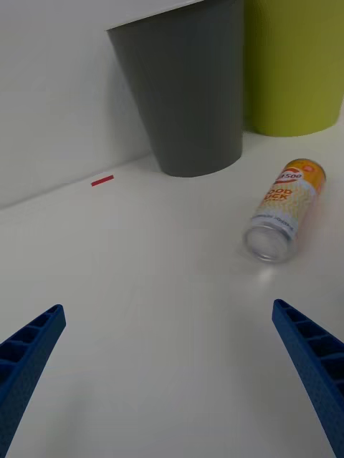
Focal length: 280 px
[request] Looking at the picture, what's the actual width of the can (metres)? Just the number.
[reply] 0.045
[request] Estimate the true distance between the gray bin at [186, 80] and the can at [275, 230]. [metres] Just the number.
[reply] 0.241
